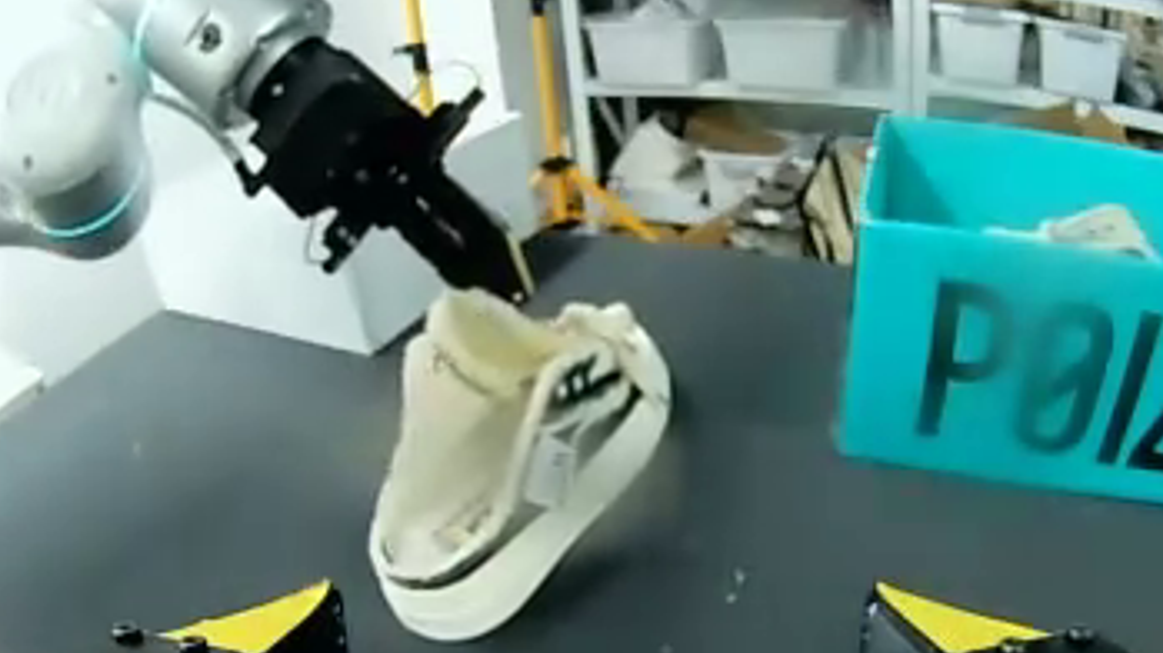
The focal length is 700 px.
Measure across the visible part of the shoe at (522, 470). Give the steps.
True size ≈ 13.0 cm
Endpoints: (397, 447), (620, 489)
Size in the image = √((620 - 397)² + (489 - 447)²) = 227 px
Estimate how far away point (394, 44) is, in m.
2.076
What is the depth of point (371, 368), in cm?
57.1
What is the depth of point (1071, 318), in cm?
31.6
